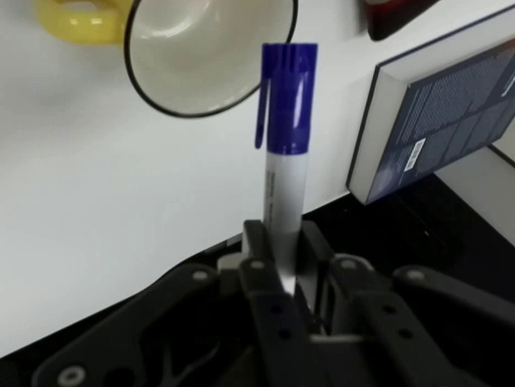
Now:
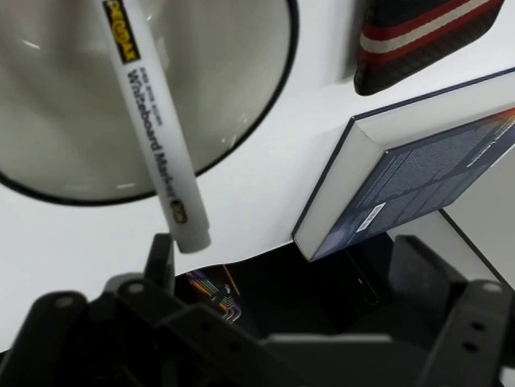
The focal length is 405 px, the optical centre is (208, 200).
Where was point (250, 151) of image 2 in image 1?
hidden
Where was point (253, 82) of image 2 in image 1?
[278, 28]
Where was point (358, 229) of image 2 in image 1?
[405, 168]
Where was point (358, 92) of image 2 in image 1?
[372, 39]
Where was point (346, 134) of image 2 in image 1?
[375, 81]
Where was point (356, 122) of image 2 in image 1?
[381, 68]
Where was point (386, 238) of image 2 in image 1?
[452, 195]
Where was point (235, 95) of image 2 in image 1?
[270, 39]
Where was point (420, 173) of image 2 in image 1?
[451, 105]
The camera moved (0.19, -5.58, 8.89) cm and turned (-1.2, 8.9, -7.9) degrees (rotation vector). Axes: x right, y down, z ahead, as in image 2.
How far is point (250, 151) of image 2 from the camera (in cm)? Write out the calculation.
Match in image 1: hidden, so can't triangulate
Depth ~ 31.9 cm
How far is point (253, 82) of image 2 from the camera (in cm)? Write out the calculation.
Match in image 1: (278, 28)
Lens distortion: small
Without the rotation = (278, 28) rotated by (1.2, -8.9, 7.9) degrees = (238, 28)
Shift in y = 28 - 82 = -54 px
Pixels from centre = 28 - 200 = -172 px
Depth = (focal length * move down - pixels from centre * move ahead) / shift = (405 * (-5.58) - (-172) * 8.89) / (-54) = (-2259.9 - (-1529.08)) / (-54) = -730.82 / (-54) = 13.5 cm
